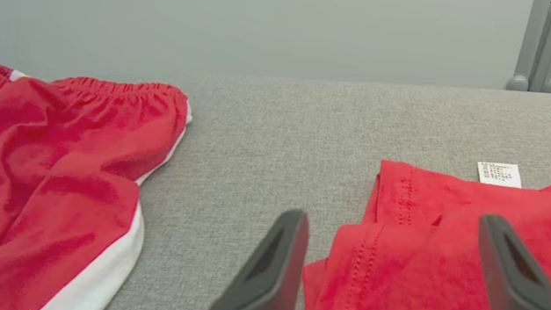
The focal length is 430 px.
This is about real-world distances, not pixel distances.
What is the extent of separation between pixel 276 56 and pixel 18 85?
1.691 feet

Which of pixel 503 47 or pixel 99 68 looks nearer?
pixel 503 47

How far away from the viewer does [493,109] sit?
1.079 ft

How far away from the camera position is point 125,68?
0.818 meters

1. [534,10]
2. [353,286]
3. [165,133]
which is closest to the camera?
[353,286]

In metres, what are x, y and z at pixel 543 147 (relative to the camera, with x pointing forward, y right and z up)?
(0.268, 0.184, 0.007)

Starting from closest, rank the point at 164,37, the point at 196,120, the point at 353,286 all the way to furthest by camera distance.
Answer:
the point at 353,286 → the point at 196,120 → the point at 164,37

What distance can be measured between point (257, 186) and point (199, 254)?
2.20 inches

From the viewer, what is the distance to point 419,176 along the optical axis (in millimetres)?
227

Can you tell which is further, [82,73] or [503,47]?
[82,73]

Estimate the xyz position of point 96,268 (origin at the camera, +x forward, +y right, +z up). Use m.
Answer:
(0.200, -0.075, -0.049)

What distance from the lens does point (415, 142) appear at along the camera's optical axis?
0.927 ft

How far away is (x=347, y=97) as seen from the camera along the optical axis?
0.353 metres

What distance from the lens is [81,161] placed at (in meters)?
0.240

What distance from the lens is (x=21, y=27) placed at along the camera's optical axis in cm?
81.1

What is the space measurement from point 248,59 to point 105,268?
2.009 feet

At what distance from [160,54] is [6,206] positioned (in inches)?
23.63

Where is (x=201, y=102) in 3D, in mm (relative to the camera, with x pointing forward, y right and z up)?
(351, -53, 39)

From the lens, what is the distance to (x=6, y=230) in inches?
8.74

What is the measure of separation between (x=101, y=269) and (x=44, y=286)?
21mm

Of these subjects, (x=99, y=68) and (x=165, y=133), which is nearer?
(x=165, y=133)

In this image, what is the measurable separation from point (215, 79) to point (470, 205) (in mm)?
251

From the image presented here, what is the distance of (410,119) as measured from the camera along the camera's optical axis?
312 millimetres
